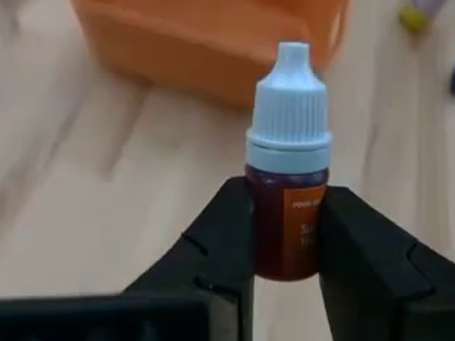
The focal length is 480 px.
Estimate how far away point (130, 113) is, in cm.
36.4
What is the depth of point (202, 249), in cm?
7.0
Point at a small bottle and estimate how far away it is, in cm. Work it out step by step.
Location: (287, 136)
Opposite edges: (279, 280), (296, 43)
Size in pixels = sqrt((296 - 279)^2 + (280 - 43)^2) = 238 px
Physical size: about 4.9 cm
Depth = focal length * physical size / size in pixels = 480 * 4.9 / 238 = 9.9 cm
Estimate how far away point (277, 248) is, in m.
0.10
